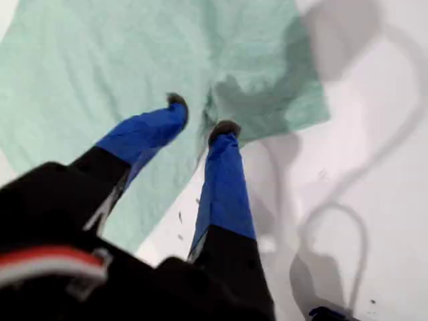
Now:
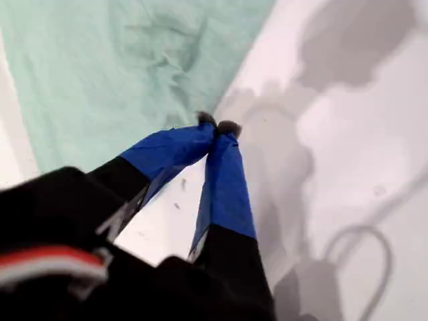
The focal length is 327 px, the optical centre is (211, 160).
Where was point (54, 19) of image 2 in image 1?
[54, 118]
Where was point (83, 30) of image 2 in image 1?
[78, 119]
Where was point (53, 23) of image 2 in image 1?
[54, 121]
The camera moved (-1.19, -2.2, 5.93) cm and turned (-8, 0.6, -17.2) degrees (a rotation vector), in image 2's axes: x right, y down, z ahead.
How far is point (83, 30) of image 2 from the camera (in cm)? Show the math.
In image 1: (78, 119)
Lens distortion: small
With the camera's turn undone = (78, 119) rotated by (8, -0.6, 17.2) degrees = (95, 32)
Parallax in x = 95 - 83 = 12 px
Pixels from centre = 95 - 211 = -116 px
Depth = (focal length · move right - pixels from centre · move ahead) / parallax = (327 · (-1.19) - (-116) · 5.93) / 12 = (-389.13 - (-687.88)) / 12 = 298.75 / 12 = 24.9 cm
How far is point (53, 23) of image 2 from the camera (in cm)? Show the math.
In image 1: (54, 121)
Lens distortion: small
With the camera's turn undone = (54, 121) rotated by (8, -0.6, 17.2) degrees = (70, 26)
Parallax in x = 70 - 53 = 17 px
Pixels from centre = 70 - 211 = -141 px
Depth = (focal length · move right - pixels from centre · move ahead) / parallax = (327 · (-1.19) - (-141) · 5.93) / 17 = (-389.13 - (-836.13)) / 17 = 447 / 17 = 26.3 cm
